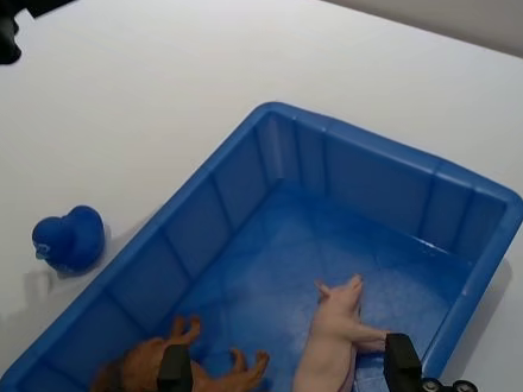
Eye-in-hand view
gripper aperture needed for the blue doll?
4.7 centimetres
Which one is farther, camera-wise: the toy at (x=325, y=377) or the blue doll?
the blue doll
